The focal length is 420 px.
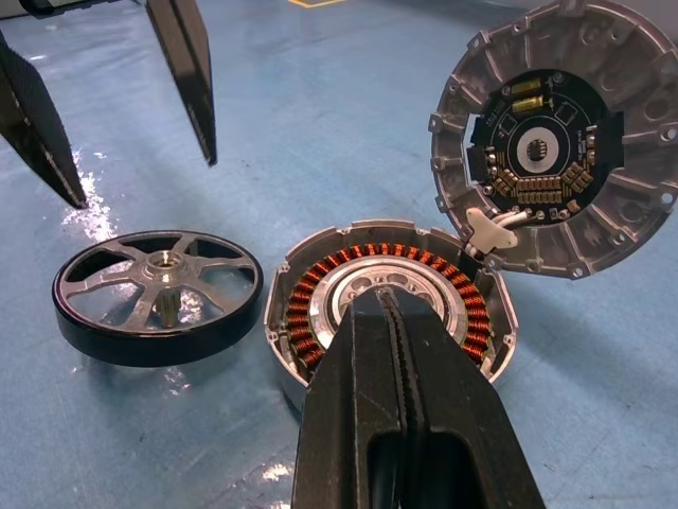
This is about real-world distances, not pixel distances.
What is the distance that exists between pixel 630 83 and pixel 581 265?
2.32 inches

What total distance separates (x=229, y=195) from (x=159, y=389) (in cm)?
14.1

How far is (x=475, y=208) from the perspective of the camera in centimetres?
17.8

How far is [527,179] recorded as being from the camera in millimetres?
160

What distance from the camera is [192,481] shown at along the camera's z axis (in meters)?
0.149

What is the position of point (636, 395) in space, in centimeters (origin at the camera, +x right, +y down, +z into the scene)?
(12.4, 5.8, 16.9)

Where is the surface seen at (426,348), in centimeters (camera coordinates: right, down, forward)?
(1.6, 1.7, 7.4)

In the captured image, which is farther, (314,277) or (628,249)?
(314,277)

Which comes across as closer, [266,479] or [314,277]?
[266,479]

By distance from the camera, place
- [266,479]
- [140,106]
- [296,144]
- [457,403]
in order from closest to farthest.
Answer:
[457,403] < [266,479] < [296,144] < [140,106]

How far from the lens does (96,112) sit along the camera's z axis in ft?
1.242

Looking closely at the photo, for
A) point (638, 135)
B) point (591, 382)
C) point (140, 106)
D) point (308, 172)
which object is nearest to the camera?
point (638, 135)

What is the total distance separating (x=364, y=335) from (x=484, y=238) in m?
0.116

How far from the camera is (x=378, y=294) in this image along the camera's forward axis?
0.094m

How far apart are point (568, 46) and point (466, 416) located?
0.126 meters

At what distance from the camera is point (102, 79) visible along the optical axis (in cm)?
43.9

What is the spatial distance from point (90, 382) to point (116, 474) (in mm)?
45

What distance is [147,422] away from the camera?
0.541 ft

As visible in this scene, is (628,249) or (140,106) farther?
(140,106)

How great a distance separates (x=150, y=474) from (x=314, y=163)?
0.718 ft

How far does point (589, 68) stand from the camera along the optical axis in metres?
0.128

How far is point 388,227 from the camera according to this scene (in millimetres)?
199

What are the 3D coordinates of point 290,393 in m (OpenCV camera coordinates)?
(-0.016, 0.052, 0.155)
